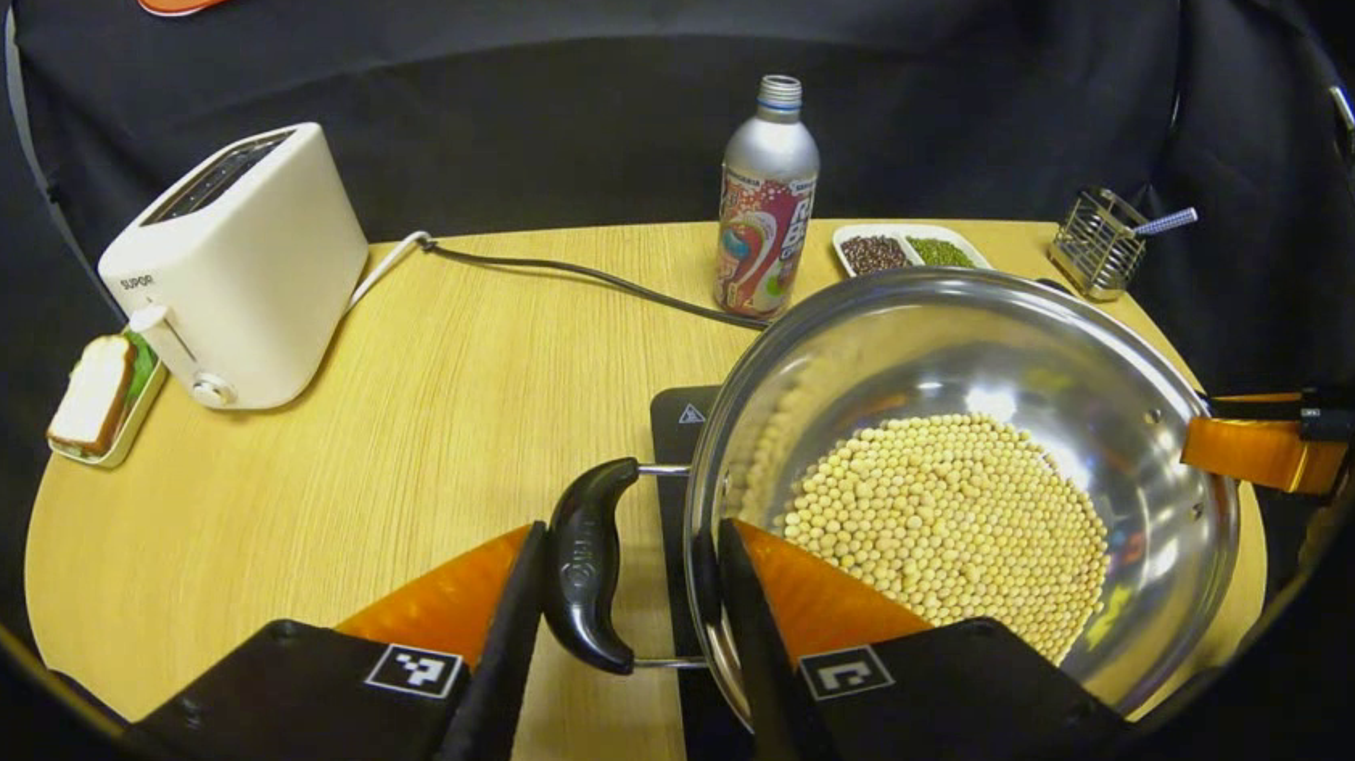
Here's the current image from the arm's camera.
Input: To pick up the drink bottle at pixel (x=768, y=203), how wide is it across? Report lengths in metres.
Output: Maybe 0.058 metres.
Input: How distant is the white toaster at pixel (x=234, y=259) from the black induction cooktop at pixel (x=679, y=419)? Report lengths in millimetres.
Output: Estimated: 285 millimetres.
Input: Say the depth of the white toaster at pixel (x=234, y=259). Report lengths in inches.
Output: Looks like 9.0 inches.
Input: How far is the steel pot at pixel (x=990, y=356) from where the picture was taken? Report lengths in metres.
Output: The steel pot at pixel (x=990, y=356) sits about 0.217 metres away.
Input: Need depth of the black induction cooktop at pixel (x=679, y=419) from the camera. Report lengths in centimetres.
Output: Close to 28.0 centimetres.
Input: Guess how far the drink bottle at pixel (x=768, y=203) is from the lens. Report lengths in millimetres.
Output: 294 millimetres.
